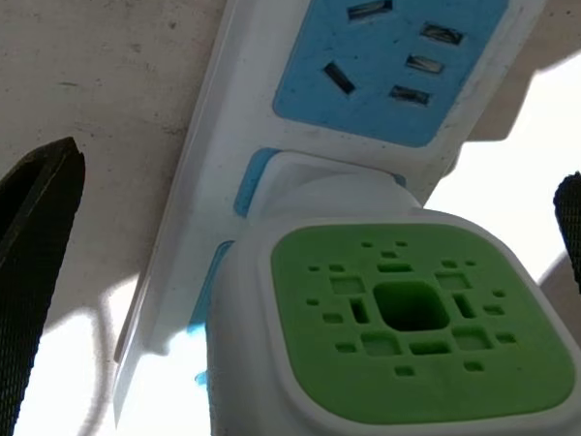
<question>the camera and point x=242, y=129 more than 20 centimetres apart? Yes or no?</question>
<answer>No</answer>
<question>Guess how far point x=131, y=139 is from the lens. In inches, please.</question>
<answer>About 5.9 inches</answer>
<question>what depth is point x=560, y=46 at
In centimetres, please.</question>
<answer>About 15.4 centimetres</answer>
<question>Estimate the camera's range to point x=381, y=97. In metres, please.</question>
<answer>About 0.128 metres</answer>
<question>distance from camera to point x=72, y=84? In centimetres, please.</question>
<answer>About 13.9 centimetres</answer>
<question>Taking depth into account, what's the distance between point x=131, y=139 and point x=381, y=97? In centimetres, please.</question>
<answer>About 6.1 centimetres</answer>
